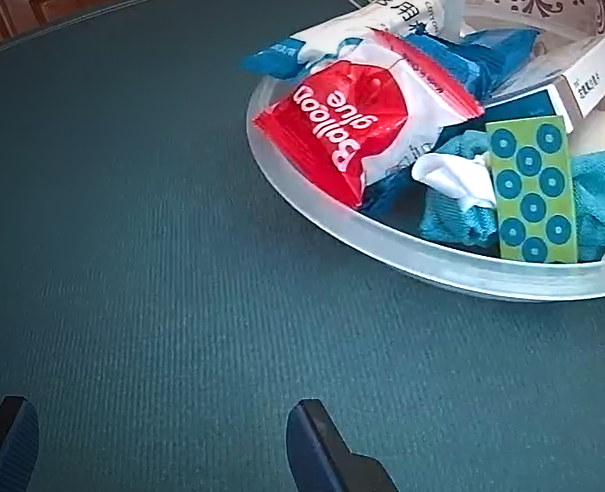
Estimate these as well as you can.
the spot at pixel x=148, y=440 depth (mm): 159
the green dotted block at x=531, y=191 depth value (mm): 165
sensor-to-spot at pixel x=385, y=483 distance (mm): 87
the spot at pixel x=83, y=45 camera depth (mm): 431
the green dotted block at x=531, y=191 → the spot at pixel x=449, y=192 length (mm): 30
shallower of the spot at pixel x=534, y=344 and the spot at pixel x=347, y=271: spot at pixel x=534, y=344
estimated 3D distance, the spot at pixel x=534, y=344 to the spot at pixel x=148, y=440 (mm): 141
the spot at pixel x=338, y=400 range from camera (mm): 166
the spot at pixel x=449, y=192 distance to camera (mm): 174
